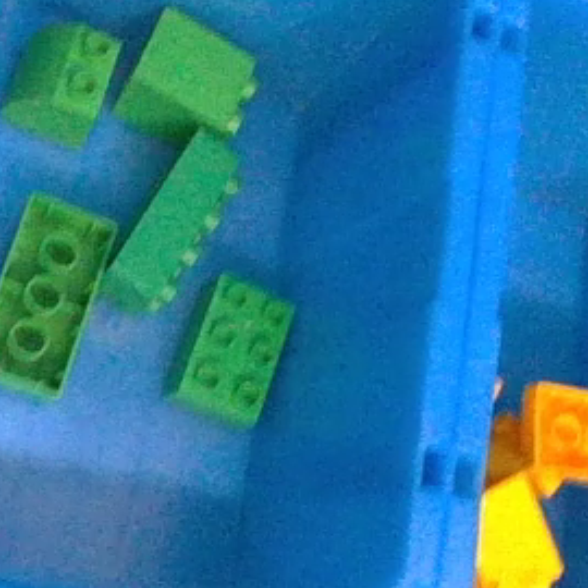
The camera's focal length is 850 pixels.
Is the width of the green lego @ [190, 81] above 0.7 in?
yes
